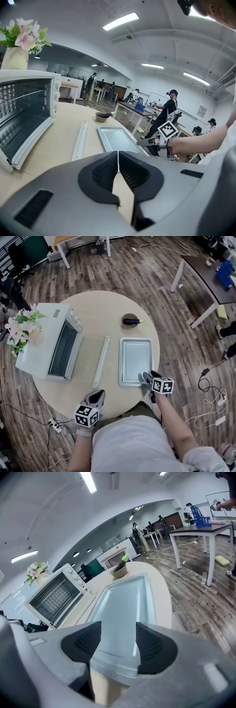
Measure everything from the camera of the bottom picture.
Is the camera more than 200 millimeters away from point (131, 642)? No.
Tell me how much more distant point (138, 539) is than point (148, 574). Estimated 2410 millimeters.
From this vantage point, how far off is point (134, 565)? I'd estimate 428 millimeters.
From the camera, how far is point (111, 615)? 211 millimeters from the camera.
